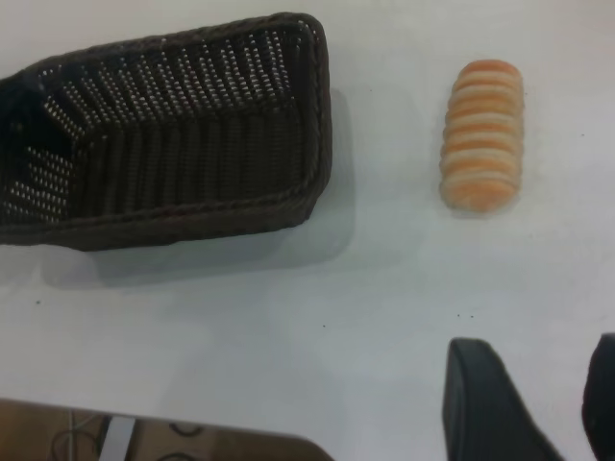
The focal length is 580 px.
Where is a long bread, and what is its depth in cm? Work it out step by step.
Pixel: (482, 134)
Edge pixels: (443, 134), (522, 138)
Apparent span = √((522 - 443)² + (138 - 134)²) = 79 px
True span ≈ 6.3 cm
Depth = focal length × true span / apparent span = 580 × 6.3 / 79 = 46.3 cm
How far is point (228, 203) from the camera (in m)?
0.42
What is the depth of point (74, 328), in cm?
51.7
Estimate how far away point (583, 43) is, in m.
0.54
